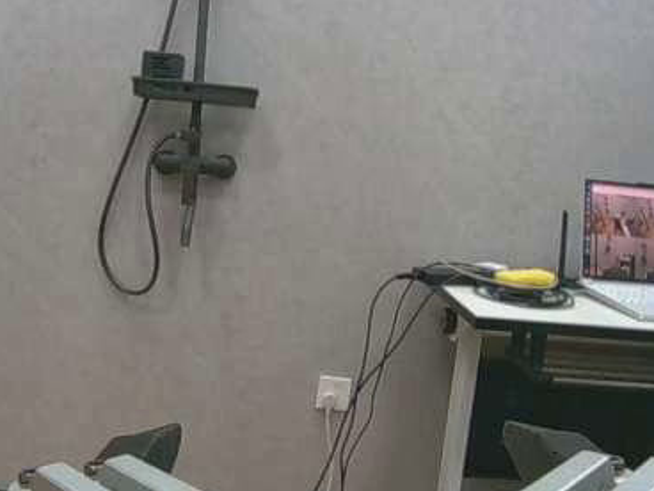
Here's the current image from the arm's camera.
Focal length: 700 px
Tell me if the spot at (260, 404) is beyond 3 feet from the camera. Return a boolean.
true
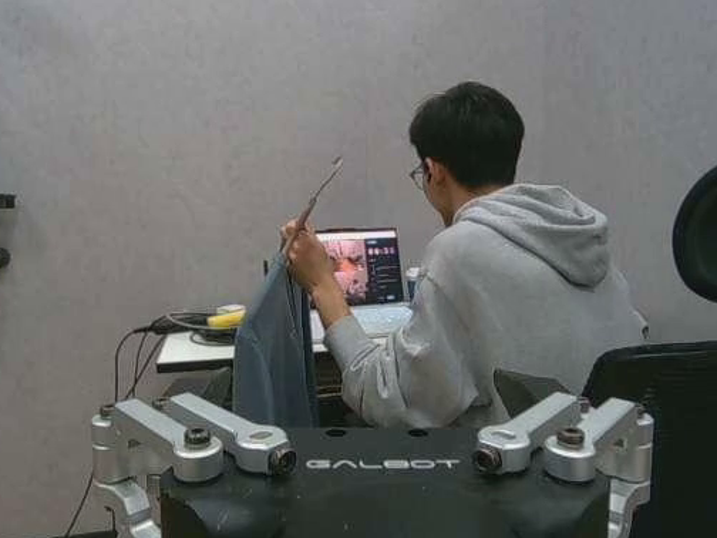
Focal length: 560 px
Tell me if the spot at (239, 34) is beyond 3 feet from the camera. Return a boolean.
true
